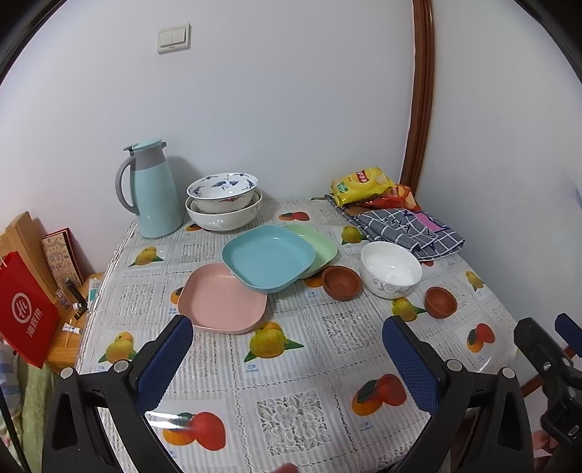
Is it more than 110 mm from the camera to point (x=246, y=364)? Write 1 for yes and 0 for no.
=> 1
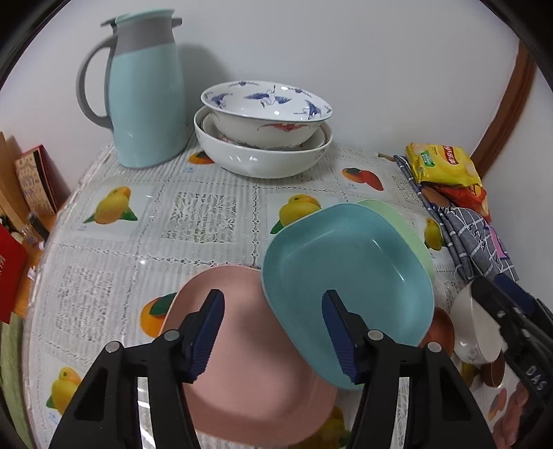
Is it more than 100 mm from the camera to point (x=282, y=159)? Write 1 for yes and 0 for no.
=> 1
